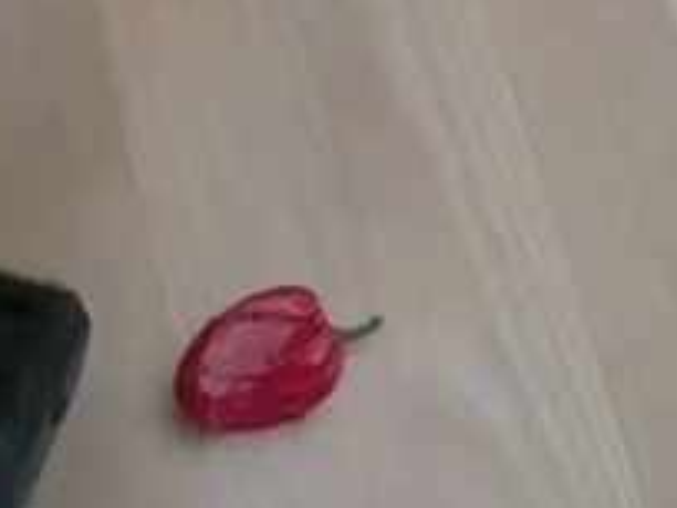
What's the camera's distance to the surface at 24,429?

15.0 cm

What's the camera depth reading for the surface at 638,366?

24.9 cm

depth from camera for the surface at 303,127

25.6 cm

